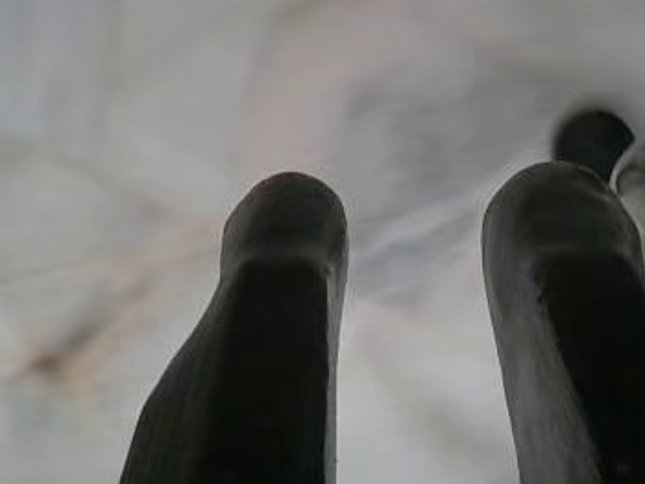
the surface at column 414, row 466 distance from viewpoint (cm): 69.3
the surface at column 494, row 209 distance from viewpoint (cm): 9.7
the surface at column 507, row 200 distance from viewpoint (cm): 9.4
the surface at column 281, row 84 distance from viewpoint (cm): 62.7
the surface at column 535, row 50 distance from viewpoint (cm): 56.7
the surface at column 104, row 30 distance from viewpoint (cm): 66.6
